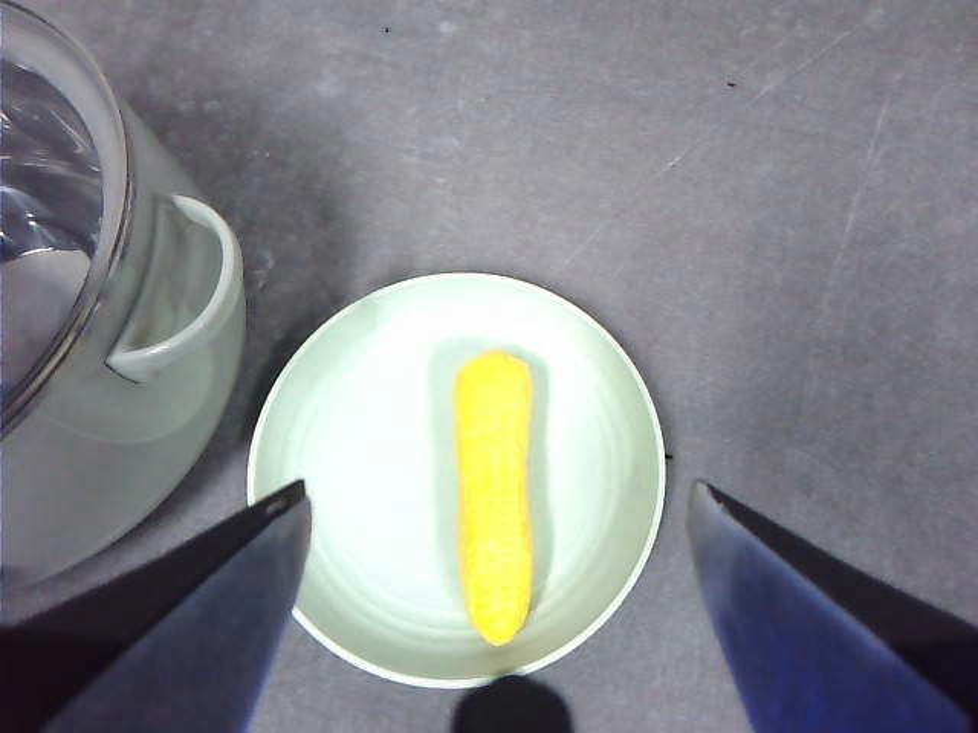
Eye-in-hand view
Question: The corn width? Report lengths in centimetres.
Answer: About 3.3cm.

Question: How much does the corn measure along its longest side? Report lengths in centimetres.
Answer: Probably 13.5cm.

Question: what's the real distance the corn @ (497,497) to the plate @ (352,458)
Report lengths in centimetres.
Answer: 8.8cm or so.

